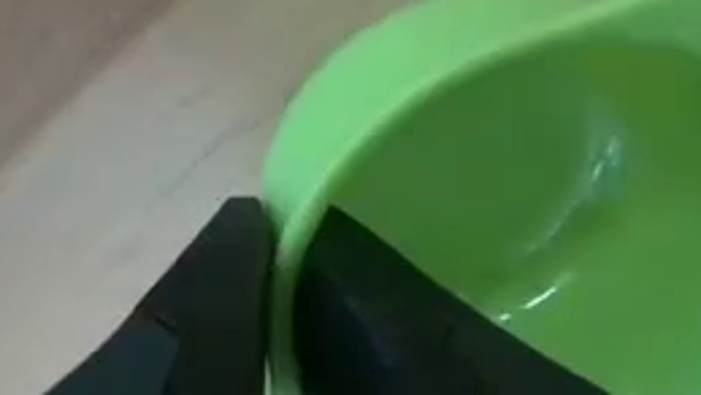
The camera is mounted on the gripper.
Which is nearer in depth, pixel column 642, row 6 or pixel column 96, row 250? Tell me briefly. Should be pixel column 642, row 6.
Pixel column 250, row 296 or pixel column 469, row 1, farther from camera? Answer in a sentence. My answer is pixel column 469, row 1.
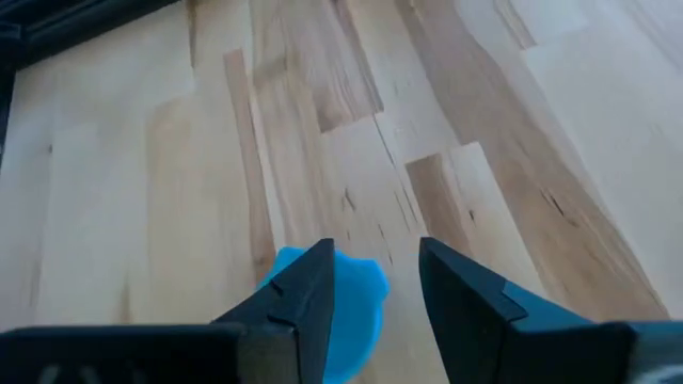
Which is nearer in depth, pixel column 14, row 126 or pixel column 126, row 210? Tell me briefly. Should be pixel column 126, row 210.
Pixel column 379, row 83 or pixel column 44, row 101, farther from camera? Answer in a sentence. My answer is pixel column 44, row 101.
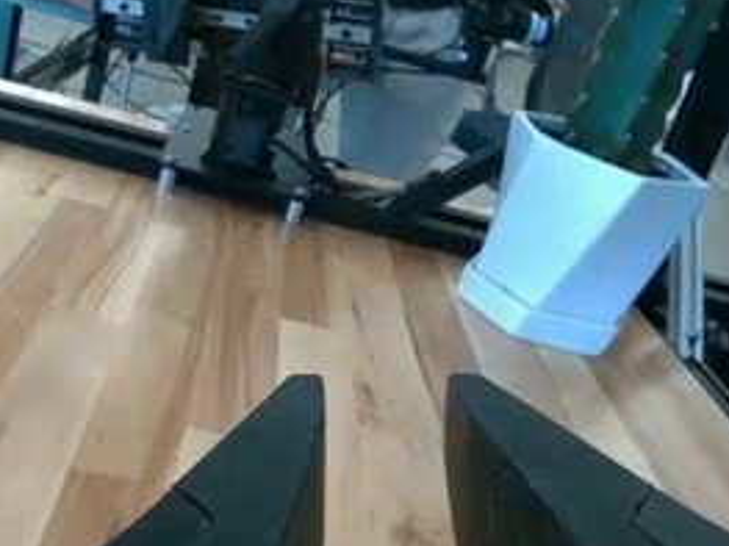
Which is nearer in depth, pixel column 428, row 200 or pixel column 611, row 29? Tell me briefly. Should be pixel column 611, row 29.
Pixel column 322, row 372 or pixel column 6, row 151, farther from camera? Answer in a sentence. My answer is pixel column 6, row 151.
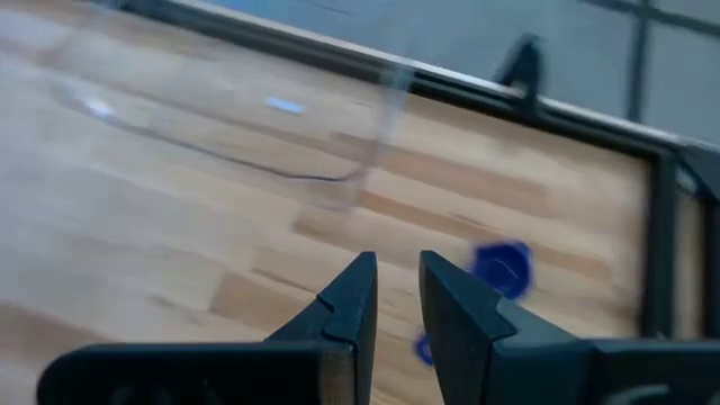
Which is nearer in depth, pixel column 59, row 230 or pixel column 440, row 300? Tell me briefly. Should be pixel column 440, row 300.
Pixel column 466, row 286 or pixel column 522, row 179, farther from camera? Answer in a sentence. My answer is pixel column 522, row 179.
